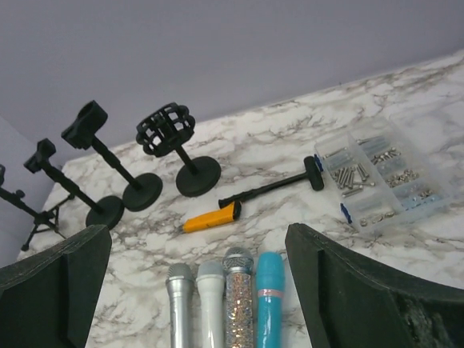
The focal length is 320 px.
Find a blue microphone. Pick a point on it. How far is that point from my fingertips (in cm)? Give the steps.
Where the fingertips would meet: at (197, 232), depth ~ 14.9 cm
Blue microphone: at (270, 267), depth ~ 47.7 cm
Forward = object depth - fingertip depth = 47.7 - 14.9 = 32.8 cm
Right of the fingertips ~ 9.8 cm
Down from the fingertips ~ 9.6 cm
Total distance = sqrt(forward**2 + right**2 + down**2) = sqrt(32.8**2 + 9.8**2 + 9.6**2) = 35.6 cm
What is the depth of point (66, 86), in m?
0.815
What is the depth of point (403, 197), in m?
0.481
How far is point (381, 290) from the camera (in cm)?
7.1
